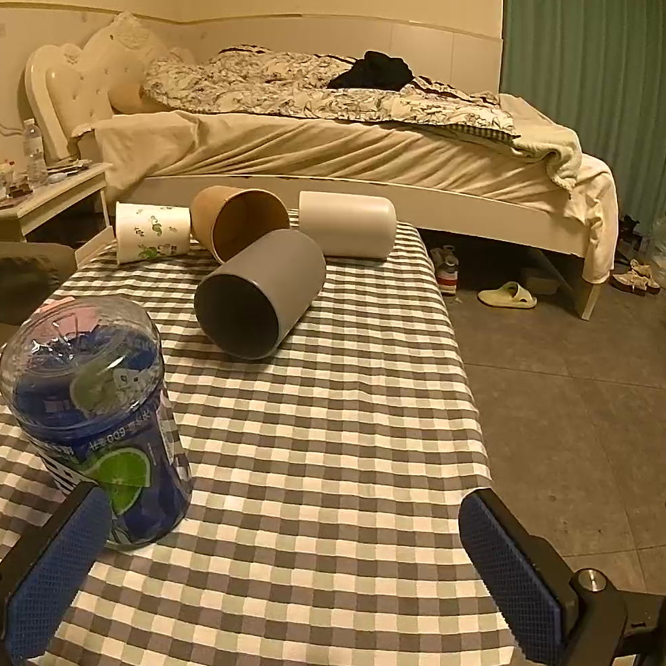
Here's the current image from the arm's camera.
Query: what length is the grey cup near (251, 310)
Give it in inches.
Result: 4.5 inches.
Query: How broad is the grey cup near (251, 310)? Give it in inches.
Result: 2.5 inches.
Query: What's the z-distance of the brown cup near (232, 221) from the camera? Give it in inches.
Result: 16.8 inches.
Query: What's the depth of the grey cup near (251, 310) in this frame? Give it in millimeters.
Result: 303 millimeters.
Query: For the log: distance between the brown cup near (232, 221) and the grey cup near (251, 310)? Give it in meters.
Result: 0.171 meters.
